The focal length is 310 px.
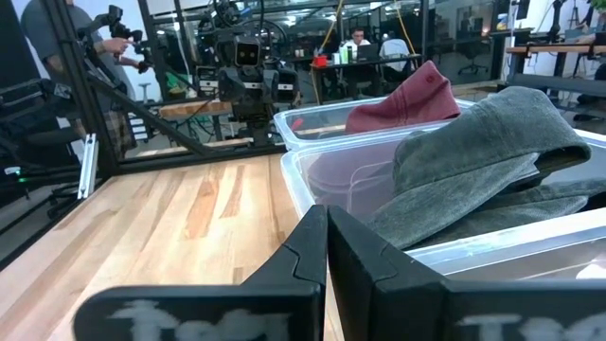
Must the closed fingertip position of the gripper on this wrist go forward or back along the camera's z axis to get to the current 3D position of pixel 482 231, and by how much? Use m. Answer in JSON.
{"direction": "forward", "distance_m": 0.057}

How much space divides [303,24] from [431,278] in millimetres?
4555

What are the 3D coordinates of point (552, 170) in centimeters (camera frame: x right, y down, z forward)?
(15.0, -0.1, 18.3)

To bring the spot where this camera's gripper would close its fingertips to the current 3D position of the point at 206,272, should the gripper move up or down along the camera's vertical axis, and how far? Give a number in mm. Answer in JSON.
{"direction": "down", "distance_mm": 104}

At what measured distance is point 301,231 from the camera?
0.274 ft

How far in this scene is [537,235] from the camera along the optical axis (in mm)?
140

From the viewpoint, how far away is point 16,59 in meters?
2.559

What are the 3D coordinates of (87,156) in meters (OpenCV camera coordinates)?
(-0.468, -0.031, 0.669)

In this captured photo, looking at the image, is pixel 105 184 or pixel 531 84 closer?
pixel 105 184

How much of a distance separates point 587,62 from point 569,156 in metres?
3.887

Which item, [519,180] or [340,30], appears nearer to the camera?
[519,180]

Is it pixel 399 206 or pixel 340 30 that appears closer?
pixel 399 206

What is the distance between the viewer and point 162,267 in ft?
1.284

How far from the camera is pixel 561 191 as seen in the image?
0.176 metres

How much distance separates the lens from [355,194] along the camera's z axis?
33.9cm

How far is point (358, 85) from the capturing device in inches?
168.42

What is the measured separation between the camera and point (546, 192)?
17.8 centimetres

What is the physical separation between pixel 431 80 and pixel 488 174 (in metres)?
0.189

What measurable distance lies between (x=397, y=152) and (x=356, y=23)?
4524 mm

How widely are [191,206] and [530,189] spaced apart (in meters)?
0.489

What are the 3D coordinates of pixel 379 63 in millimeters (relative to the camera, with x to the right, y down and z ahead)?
(1068, -1477, 4246)

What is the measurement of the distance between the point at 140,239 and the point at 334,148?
335 mm

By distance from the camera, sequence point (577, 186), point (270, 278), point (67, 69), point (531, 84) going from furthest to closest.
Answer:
point (531, 84)
point (67, 69)
point (577, 186)
point (270, 278)

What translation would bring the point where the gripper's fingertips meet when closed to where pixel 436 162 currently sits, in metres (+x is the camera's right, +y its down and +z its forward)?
(0.083, -0.025, 0.105)

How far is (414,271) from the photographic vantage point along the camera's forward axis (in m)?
0.062

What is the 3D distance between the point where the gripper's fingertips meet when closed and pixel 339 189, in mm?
227

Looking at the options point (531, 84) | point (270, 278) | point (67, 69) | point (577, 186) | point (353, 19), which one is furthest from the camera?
point (353, 19)
